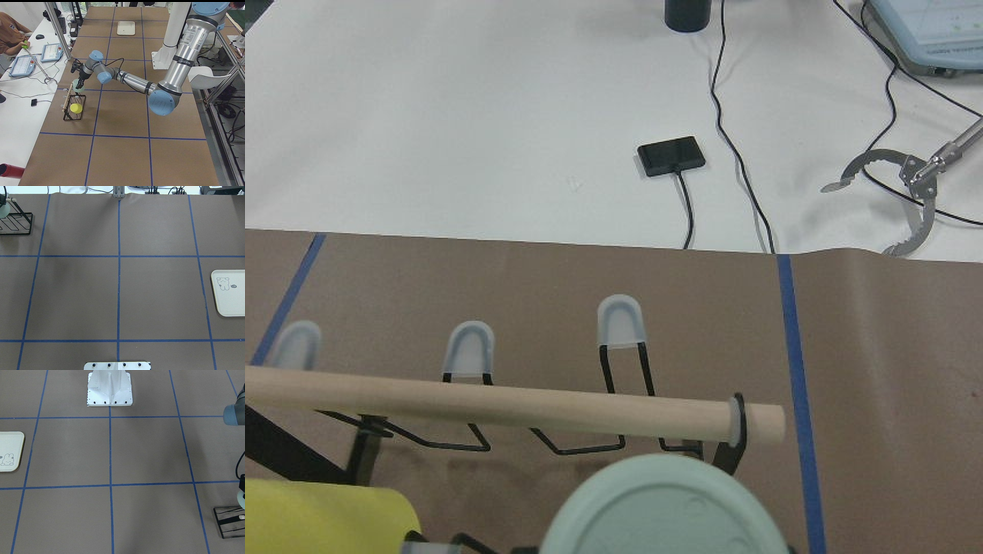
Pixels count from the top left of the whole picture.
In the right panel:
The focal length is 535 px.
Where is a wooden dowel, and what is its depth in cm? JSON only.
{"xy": [510, 404], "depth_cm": 19.1}
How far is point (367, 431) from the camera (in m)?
0.366
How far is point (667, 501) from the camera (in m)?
0.161
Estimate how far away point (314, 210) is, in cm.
64.0
